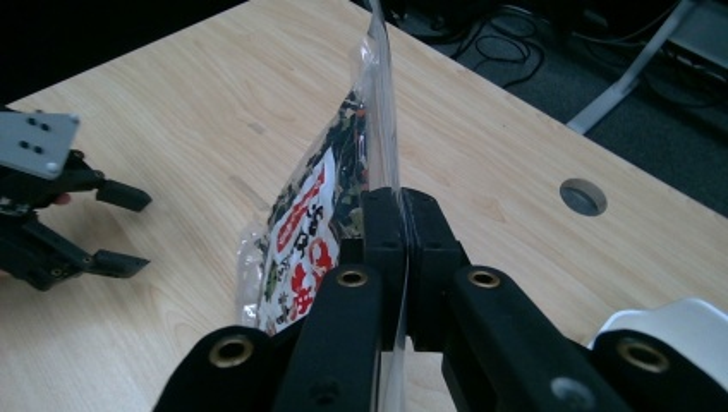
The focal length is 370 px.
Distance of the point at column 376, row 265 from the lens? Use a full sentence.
From the viewpoint of this photo, the point at column 376, row 265 is 8.3 cm away.
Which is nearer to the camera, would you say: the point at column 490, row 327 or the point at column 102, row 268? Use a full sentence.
Checking the point at column 490, row 327 against the point at column 102, row 268, the one with less depth is the point at column 490, row 327.
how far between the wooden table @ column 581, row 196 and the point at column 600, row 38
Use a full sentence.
As the crow flies, the wooden table @ column 581, row 196 to the point at column 600, row 38 is 159.7 cm.
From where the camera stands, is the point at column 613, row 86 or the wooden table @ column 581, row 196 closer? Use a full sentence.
In the comparison between the point at column 613, row 86 and the wooden table @ column 581, row 196, the closer to the camera is the wooden table @ column 581, row 196.
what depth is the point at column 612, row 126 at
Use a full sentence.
The camera sees the point at column 612, row 126 at a depth of 133.5 cm.
